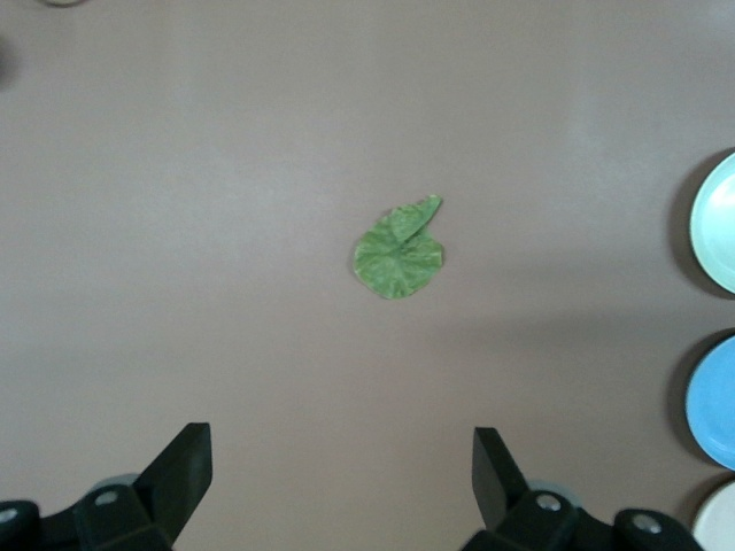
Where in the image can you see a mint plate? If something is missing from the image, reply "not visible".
(x=718, y=224)
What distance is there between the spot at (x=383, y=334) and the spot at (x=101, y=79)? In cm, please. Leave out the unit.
51.8
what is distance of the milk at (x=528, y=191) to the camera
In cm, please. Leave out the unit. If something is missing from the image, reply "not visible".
not visible
